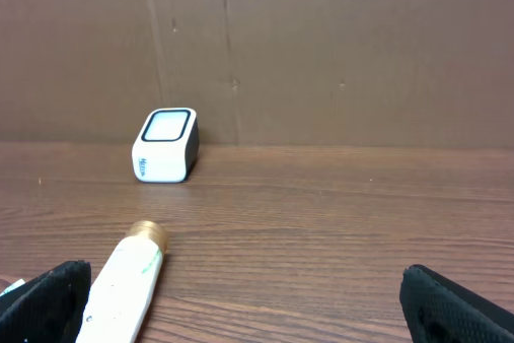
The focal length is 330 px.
<question>What forward distance along the gripper's pointing direction separates the fingertips from the white barcode scanner at (x=165, y=145), in mm? Use a full sentence.</question>
<answer>The approach-axis offset between the TCP and the white barcode scanner at (x=165, y=145) is 412 millimetres.</answer>
<question>Work out where to send the fingers, relative to themselves, to reach the white tube at (x=123, y=286). Use mm. Use a full sentence.</question>
<answer>In the tool frame, the white tube at (x=123, y=286) is offset from the fingertips by 111 millimetres to the left, 156 millimetres down and 148 millimetres forward.</answer>
<question>Relative to the gripper, how far over to the left or right is the white barcode scanner at (x=165, y=145), in mm? Use a full sentence.</question>
<answer>Measured sideways from the fingers, the position of the white barcode scanner at (x=165, y=145) is 130 millimetres to the left.</answer>
